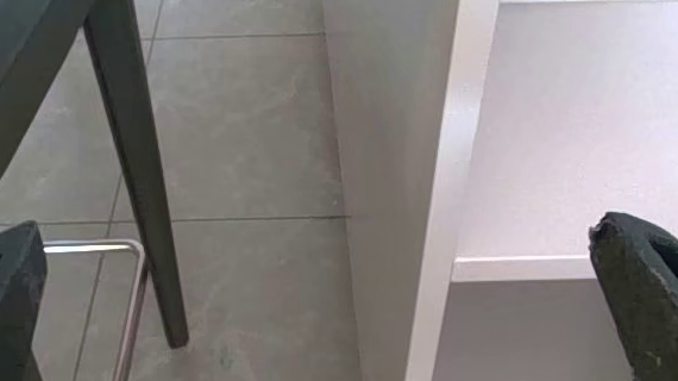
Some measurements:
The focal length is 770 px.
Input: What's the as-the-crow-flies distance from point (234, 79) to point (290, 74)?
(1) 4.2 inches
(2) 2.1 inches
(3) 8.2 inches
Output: 1
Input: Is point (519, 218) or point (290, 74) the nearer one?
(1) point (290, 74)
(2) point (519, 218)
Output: 2
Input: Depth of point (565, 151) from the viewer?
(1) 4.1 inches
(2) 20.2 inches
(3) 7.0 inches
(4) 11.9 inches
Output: 2
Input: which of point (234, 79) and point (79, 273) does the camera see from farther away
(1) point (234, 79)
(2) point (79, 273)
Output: 1
